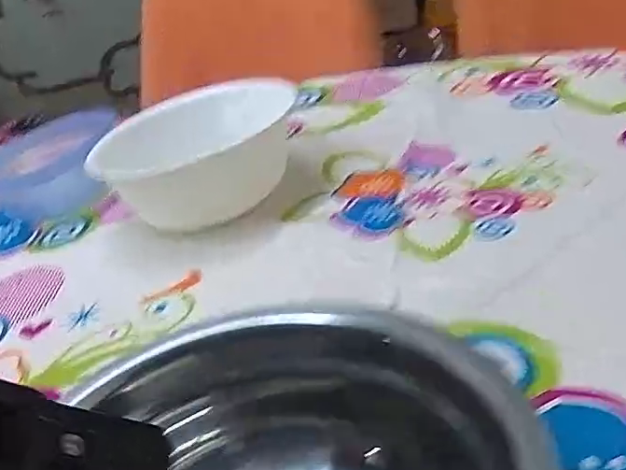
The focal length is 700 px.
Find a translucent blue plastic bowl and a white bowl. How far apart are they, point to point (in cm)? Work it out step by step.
Translucent blue plastic bowl: at (36, 176), depth ≈ 38.1 cm
White bowl: at (197, 172), depth ≈ 31.7 cm
Gap in the image plane ≈ 11.7 cm
Depth gap = 38.1 − 31.7 = 6.4 cm
Distance = √(gap in the image plane² + depth gap²) = √(11.7² + 6.4²) = 13.3 cm
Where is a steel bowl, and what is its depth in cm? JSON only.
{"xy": [353, 450], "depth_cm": 17.2}
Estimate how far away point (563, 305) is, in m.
0.252
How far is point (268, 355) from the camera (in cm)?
17.7
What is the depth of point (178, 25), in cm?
93.0
